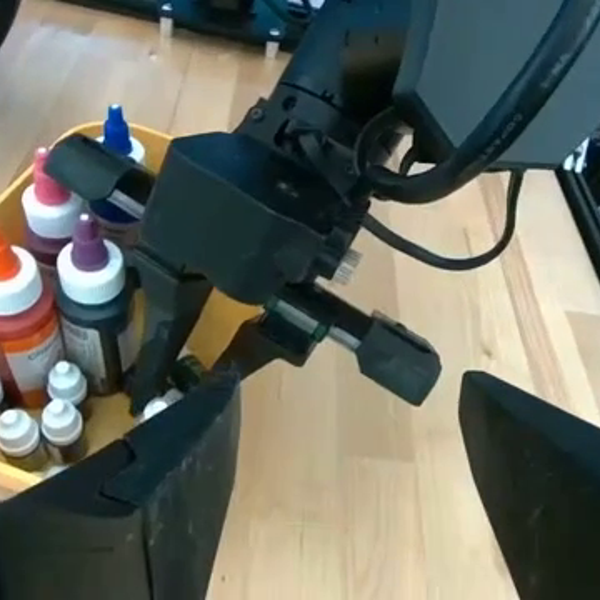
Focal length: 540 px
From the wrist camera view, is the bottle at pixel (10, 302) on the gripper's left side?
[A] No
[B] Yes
[B] Yes
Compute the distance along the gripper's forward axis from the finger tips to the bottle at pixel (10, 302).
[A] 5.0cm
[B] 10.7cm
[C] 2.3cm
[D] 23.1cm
[B] 10.7cm
